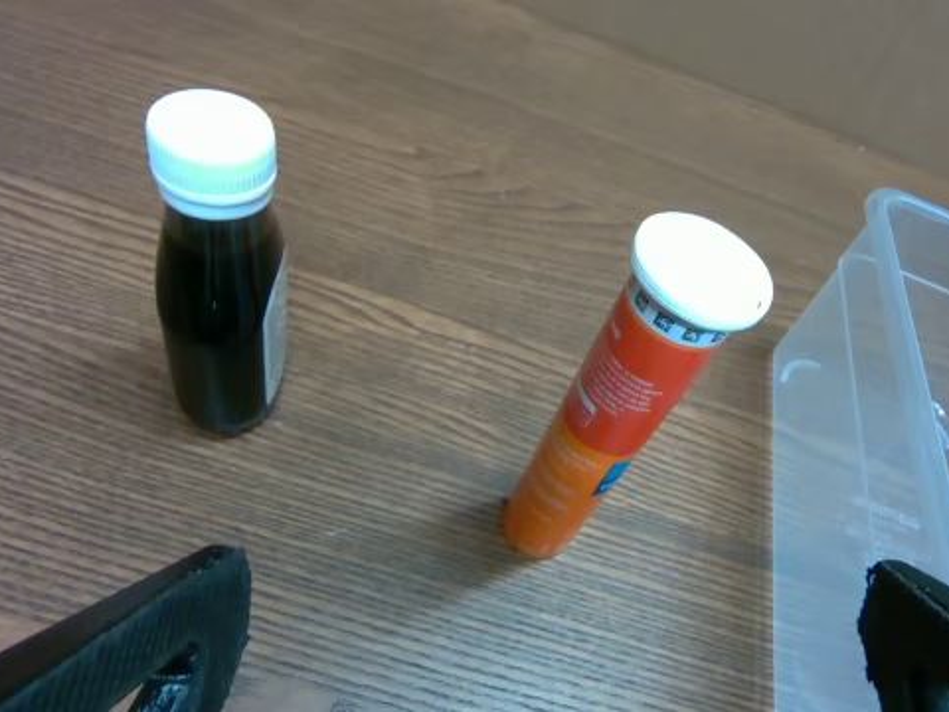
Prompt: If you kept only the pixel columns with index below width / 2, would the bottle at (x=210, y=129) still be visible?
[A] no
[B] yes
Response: [B]

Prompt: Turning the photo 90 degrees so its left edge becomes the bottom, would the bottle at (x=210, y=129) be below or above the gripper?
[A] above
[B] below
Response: [B]

